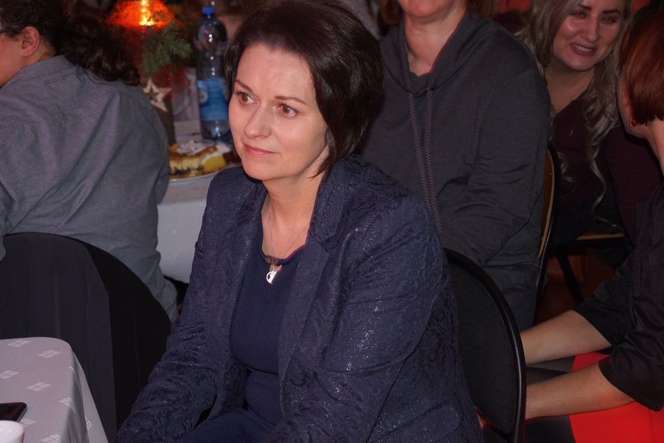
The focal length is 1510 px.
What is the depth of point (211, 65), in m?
3.70
